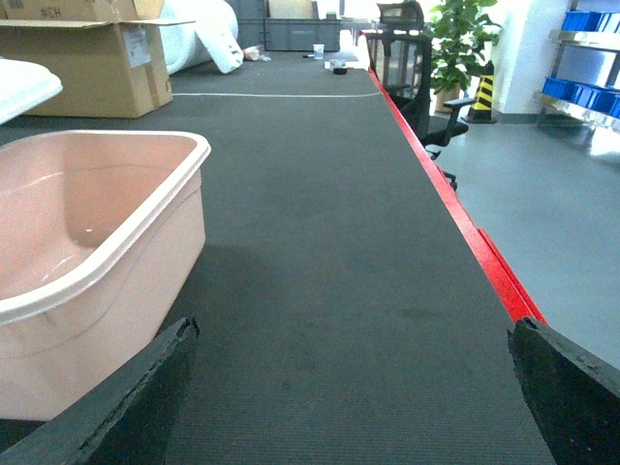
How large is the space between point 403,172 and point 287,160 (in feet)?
0.82

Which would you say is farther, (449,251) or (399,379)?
(449,251)

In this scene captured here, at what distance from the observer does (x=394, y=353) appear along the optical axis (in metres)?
0.37

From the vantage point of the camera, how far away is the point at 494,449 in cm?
29.4

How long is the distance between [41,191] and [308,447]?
1.414 ft

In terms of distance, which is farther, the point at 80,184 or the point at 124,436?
the point at 80,184

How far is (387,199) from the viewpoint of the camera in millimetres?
676

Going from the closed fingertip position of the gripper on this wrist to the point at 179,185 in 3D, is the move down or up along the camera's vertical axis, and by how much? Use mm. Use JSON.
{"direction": "up", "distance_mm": 75}

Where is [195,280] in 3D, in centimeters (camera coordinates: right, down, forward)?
(-14.5, 4.8, 46.9)

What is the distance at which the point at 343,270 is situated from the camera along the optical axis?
489 mm

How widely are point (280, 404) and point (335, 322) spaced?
0.362 feet

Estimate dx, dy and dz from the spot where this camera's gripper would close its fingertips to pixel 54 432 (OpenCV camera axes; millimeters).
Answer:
(-53, 10, -35)

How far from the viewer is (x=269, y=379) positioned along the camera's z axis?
1.141 ft

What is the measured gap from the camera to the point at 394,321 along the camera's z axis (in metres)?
0.41

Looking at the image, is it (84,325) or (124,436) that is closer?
(124,436)

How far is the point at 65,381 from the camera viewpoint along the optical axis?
27.1 cm

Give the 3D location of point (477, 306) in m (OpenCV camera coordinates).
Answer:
(0.180, 0.073, 0.431)

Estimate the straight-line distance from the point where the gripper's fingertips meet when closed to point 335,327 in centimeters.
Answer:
30.8

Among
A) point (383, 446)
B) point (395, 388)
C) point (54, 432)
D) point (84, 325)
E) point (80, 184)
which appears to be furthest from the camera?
point (80, 184)

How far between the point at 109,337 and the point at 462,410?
285 millimetres

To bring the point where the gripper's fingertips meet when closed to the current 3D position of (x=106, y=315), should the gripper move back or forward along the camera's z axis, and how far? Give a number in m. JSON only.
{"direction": "forward", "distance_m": 0.174}

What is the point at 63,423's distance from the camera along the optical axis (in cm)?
6.8

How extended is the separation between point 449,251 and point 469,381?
21.9 cm

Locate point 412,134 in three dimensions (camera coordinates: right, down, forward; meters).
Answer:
(0.251, -0.278, 1.004)

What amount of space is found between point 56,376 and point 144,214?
127 mm

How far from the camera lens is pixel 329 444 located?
11.70 inches

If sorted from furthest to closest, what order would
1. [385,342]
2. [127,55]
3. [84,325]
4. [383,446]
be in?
[127,55]
[385,342]
[383,446]
[84,325]
